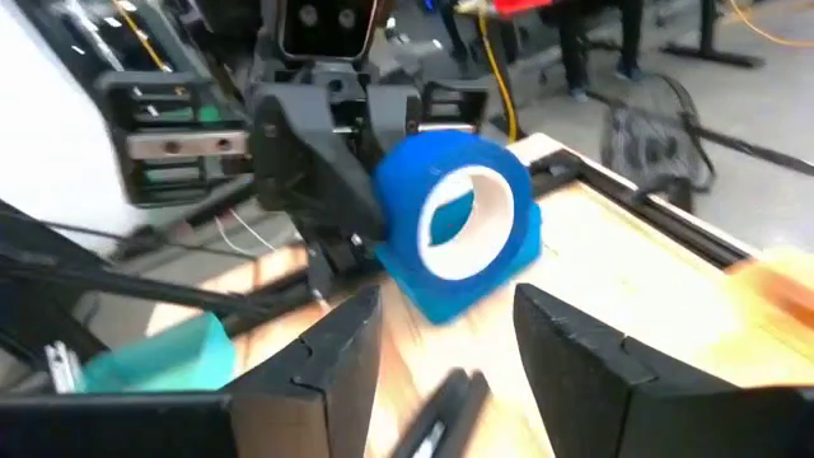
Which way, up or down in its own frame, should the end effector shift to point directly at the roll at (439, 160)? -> up
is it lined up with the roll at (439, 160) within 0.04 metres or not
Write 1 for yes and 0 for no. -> 1
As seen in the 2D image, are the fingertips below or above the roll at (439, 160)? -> below
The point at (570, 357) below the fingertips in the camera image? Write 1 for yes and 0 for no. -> 1
